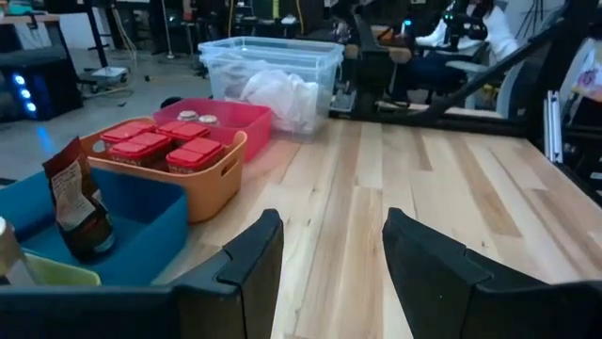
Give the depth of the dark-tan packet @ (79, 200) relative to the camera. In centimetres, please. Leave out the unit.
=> 30.3
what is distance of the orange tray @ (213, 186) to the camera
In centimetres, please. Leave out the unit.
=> 37.8
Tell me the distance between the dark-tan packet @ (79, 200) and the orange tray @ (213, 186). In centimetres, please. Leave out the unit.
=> 13.6
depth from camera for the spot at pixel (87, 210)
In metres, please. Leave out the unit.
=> 0.313
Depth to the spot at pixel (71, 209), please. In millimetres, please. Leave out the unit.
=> 296
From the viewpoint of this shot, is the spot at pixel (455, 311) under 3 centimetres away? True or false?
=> false
